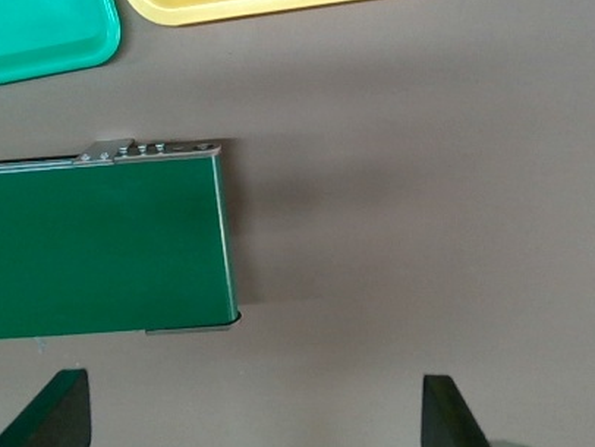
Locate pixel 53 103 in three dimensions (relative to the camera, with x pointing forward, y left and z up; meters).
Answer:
(0.487, 0.213, 0.105)

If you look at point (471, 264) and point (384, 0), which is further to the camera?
point (471, 264)

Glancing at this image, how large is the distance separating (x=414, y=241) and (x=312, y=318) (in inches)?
5.02

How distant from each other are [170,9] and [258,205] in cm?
18.8

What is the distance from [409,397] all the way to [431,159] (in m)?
0.27

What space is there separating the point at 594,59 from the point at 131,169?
398mm

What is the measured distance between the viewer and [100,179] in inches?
17.36

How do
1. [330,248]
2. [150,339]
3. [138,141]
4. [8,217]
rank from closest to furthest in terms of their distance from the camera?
[8,217]
[138,141]
[330,248]
[150,339]

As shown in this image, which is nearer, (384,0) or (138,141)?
(384,0)

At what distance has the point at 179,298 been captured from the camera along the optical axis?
1.588 ft

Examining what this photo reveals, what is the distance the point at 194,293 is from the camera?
48.4 centimetres

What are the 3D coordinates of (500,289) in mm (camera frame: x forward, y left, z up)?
(563, -200, -64)

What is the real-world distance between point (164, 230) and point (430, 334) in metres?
0.29

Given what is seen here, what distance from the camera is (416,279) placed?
55.8 centimetres

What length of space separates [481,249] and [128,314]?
0.33 m

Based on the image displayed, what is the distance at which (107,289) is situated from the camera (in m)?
0.48

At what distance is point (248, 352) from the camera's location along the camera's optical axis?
59.0 centimetres

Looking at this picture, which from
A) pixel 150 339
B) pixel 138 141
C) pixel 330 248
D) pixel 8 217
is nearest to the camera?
pixel 8 217

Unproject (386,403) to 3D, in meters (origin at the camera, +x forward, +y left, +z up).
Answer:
(0.618, -0.094, -0.191)

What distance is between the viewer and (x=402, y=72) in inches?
18.82

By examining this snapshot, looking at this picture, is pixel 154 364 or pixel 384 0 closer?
pixel 384 0

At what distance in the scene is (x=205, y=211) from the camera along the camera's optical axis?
45.7 cm

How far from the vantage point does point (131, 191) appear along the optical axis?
446 mm
